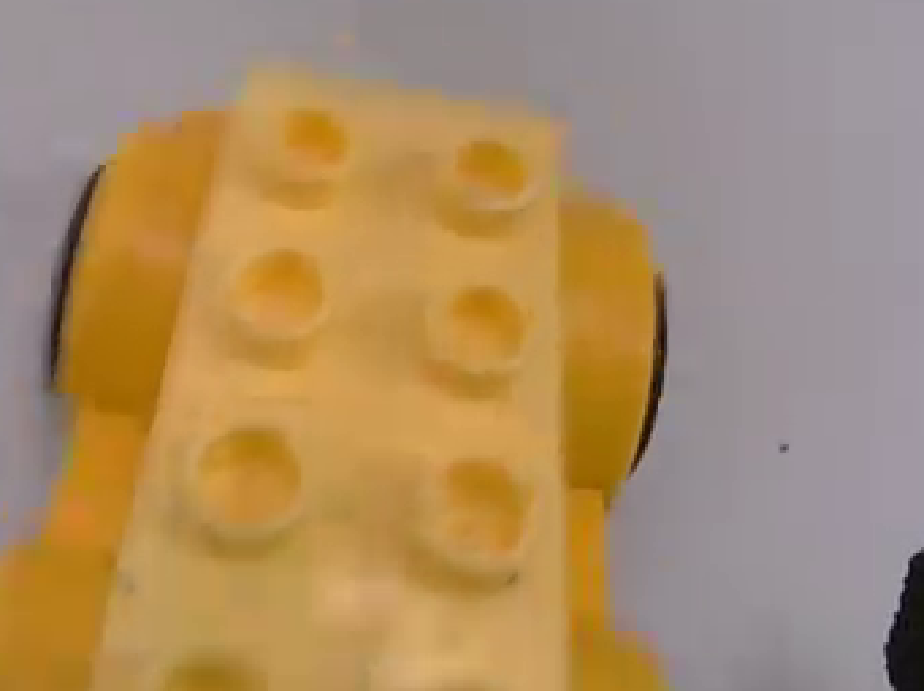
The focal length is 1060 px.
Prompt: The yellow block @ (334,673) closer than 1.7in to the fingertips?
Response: yep

